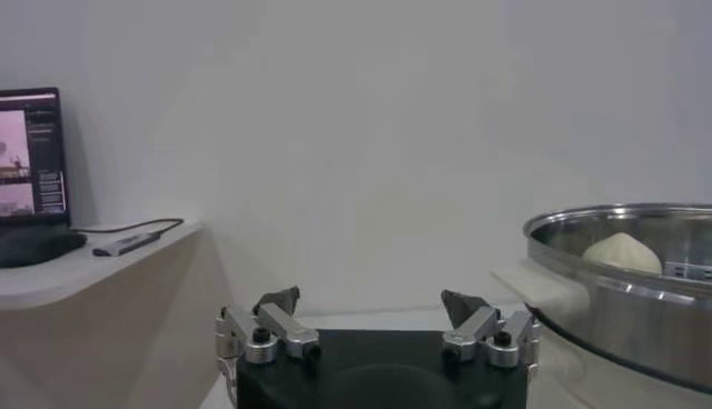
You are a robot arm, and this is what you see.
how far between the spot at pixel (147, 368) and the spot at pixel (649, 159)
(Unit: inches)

41.0

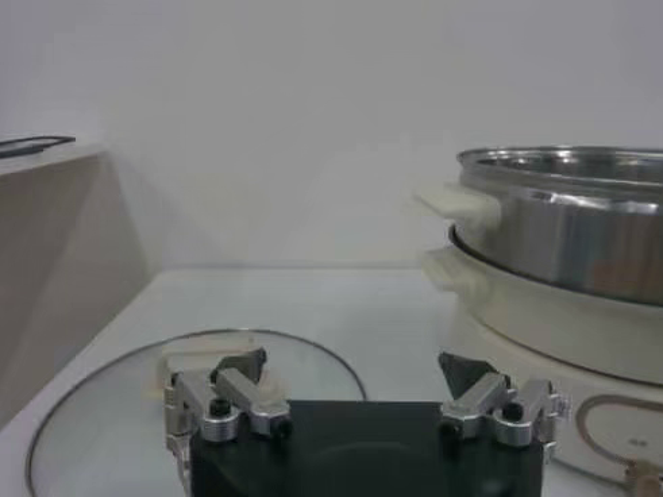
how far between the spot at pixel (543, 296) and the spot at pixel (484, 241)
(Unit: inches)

2.4

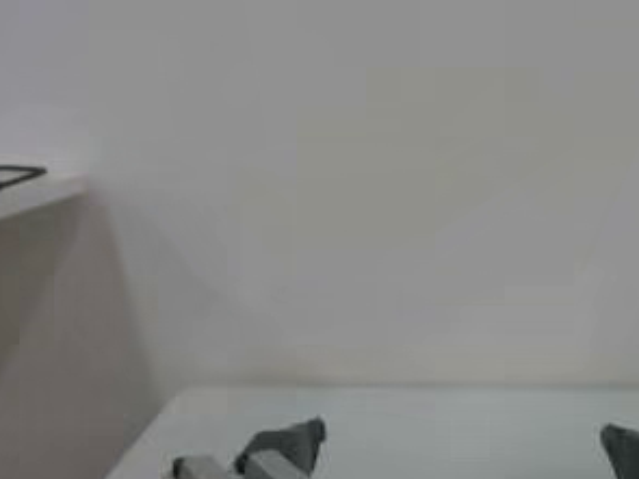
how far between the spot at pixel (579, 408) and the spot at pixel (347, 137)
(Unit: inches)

12.9

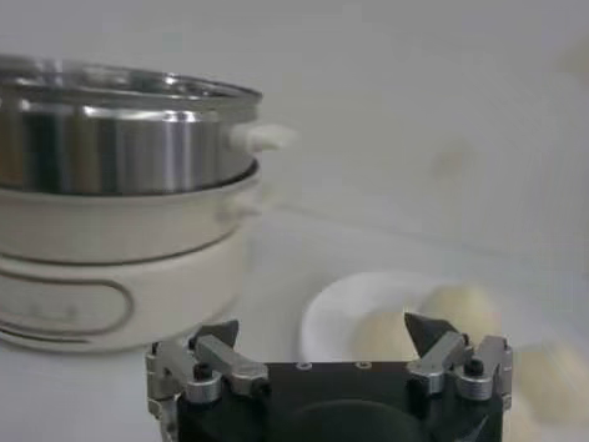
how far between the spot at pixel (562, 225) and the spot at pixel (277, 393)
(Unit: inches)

25.1

